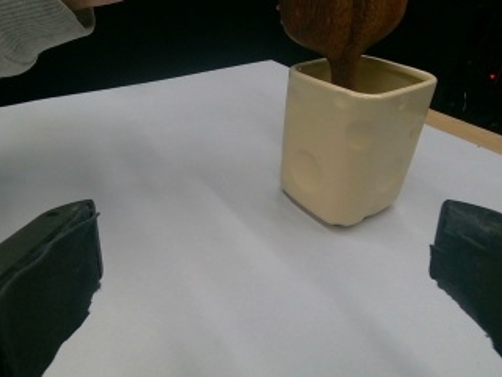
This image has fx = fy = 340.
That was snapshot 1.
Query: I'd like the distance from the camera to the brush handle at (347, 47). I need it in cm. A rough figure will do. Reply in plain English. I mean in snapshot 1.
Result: 24 cm from the camera.
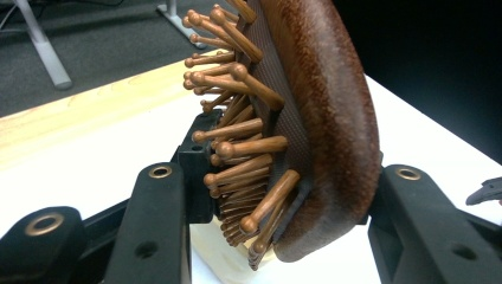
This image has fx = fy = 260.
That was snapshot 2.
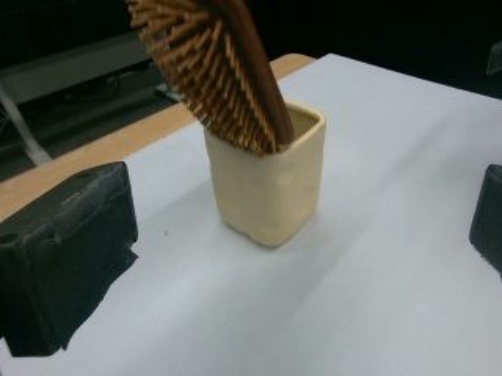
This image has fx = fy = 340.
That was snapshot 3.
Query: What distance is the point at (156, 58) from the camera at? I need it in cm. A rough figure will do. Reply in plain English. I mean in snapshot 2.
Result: The camera is 142 cm from the point at (156, 58).
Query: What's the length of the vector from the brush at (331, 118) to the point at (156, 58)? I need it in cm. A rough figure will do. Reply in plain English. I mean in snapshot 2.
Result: roughly 154 cm
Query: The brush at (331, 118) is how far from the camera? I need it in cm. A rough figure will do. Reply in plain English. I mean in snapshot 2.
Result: 6 cm, roughly.
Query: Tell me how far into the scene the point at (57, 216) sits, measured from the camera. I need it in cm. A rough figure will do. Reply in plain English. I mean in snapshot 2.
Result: It's about 6 cm away.
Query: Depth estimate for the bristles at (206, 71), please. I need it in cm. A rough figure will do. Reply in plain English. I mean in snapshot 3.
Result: Close to 19 cm.
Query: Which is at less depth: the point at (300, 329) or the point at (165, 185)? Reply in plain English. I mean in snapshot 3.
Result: Going with the point at (300, 329).
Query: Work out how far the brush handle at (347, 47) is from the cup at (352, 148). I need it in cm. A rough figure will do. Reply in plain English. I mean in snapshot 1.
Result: It comes to 7 cm.
